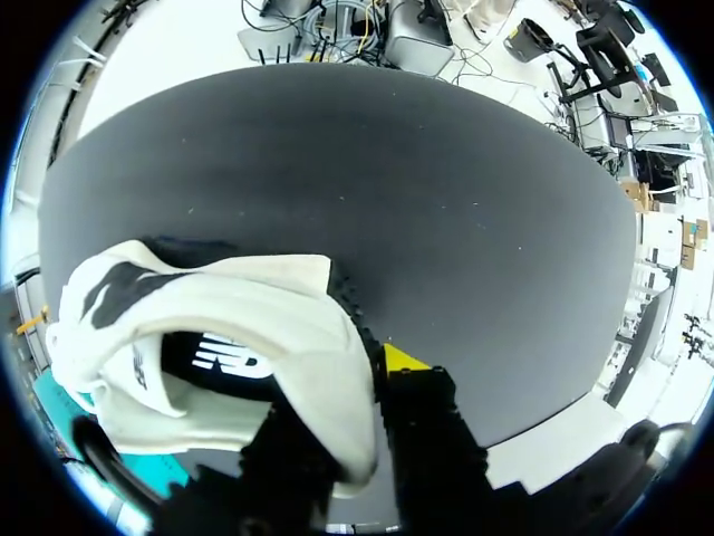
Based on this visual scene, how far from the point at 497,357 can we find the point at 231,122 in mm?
296

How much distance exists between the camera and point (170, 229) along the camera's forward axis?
0.434 feet

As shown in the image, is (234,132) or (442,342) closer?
(234,132)

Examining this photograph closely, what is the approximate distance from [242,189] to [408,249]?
11.8 centimetres

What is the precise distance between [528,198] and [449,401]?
0.176 m

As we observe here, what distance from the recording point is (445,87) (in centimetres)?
13.7

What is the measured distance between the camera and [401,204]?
148 mm

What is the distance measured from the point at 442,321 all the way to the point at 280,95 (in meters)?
0.203

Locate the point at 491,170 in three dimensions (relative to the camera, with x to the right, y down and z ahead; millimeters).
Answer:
(99, -71, 151)

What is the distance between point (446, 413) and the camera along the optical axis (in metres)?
0.064

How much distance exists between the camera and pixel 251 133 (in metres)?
0.129

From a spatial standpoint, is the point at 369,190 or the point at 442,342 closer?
the point at 369,190

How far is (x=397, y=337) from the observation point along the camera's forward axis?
165 mm

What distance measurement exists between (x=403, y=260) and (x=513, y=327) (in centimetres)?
13.0

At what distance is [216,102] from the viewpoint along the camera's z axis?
0.120 meters

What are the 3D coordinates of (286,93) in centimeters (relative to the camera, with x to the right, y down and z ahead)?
(-5.3, -11.8, 12.6)

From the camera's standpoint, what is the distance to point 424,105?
138mm

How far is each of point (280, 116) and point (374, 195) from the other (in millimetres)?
86

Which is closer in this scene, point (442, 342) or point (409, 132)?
point (409, 132)

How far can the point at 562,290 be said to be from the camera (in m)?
0.181

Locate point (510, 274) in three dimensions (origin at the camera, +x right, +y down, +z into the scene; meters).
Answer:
(0.123, 0.010, 0.168)
